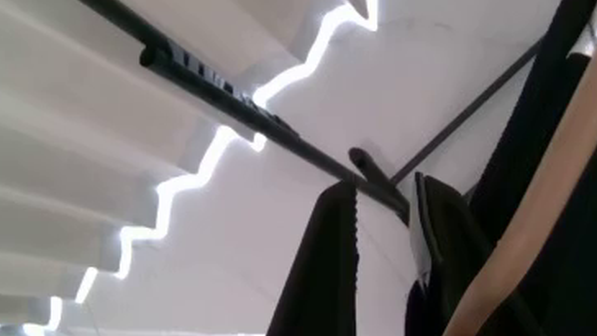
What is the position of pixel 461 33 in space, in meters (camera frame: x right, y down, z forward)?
(0.377, -0.308, 1.231)

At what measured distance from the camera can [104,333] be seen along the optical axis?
1.466 m

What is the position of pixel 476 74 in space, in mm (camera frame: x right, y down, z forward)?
(398, -208, 1185)

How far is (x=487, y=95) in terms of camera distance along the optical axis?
3.783 ft

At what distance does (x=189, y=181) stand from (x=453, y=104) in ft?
2.333

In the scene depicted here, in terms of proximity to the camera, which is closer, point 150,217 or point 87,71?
point 87,71

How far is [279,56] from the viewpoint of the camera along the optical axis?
55.10 inches

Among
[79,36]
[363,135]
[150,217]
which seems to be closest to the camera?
[79,36]

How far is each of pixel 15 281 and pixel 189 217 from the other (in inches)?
18.55

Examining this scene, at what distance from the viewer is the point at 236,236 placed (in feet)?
4.422

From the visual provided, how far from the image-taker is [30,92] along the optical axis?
3.612 ft

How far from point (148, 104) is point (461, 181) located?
0.727 meters

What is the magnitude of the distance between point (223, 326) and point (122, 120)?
1.777 ft

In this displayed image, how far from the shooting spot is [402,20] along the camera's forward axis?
1.311 metres

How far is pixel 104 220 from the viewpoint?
1.434 meters

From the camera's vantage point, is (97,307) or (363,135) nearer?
(363,135)

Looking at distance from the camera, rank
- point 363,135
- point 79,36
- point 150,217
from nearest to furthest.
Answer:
point 79,36 < point 363,135 < point 150,217

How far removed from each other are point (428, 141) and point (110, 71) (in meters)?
0.698

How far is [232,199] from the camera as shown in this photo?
4.539 feet

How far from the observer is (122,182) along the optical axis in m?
1.386

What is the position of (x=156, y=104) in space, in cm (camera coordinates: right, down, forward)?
(-32.4, -14.5, 127.9)

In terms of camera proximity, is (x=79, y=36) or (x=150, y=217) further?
(x=150, y=217)

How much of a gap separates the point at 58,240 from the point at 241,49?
2.196 feet
